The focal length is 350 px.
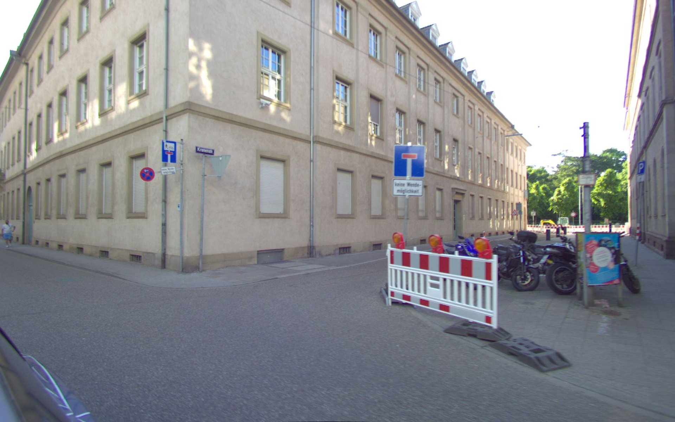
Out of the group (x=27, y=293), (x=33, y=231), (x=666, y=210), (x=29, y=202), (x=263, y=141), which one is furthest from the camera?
(x=29, y=202)

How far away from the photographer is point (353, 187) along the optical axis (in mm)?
16810

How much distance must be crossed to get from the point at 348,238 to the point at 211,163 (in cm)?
785

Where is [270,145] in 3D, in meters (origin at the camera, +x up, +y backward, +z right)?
(2.33, -13.05, -2.32)

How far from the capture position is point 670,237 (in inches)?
535

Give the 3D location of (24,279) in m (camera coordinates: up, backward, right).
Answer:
(-1.90, -9.82, -8.62)

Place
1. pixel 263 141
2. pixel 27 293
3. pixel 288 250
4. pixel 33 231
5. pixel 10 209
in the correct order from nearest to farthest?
pixel 27 293
pixel 263 141
pixel 288 250
pixel 33 231
pixel 10 209

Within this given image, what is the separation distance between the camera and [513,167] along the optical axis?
1822 inches

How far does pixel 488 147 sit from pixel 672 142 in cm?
2403

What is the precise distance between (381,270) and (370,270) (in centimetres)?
45

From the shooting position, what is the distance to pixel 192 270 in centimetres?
1049

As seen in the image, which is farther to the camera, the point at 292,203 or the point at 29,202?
the point at 29,202

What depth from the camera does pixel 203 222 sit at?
1080 cm

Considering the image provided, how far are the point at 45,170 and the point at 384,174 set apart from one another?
777 inches

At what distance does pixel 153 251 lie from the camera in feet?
38.1

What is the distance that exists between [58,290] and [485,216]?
3411 cm

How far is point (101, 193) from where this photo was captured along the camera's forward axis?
1484 cm

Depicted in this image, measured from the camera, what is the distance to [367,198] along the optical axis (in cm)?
1774

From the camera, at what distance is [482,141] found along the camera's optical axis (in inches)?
1366

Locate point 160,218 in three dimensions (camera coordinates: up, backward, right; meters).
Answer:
(-0.28, -11.49, -5.64)

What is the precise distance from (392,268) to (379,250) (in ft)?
22.1

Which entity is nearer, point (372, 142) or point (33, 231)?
point (372, 142)
